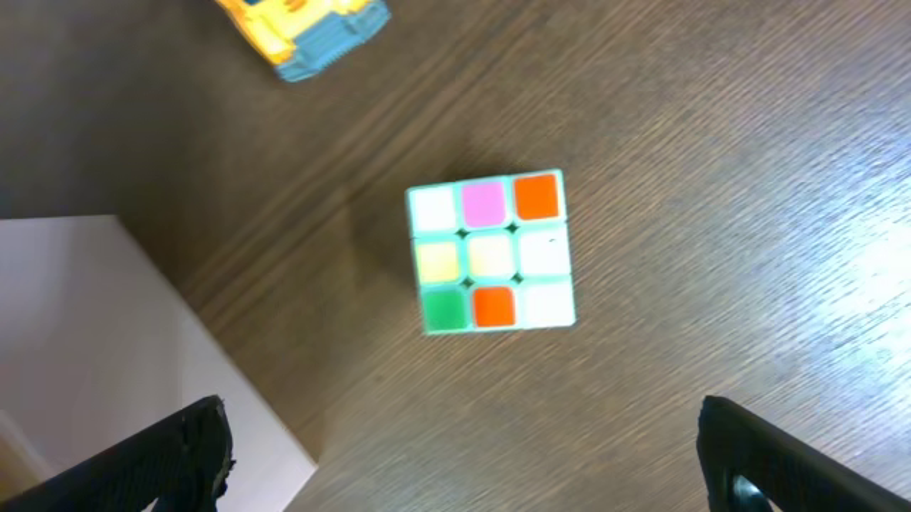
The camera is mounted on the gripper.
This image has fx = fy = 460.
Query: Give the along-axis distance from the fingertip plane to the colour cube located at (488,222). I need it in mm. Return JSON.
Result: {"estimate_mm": 83}
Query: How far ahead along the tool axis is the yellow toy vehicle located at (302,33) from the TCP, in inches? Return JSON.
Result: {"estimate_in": 5.3}
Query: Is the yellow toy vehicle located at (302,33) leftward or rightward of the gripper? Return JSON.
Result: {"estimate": "left"}
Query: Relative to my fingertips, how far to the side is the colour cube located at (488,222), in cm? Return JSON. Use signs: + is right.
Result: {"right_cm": 1.3}
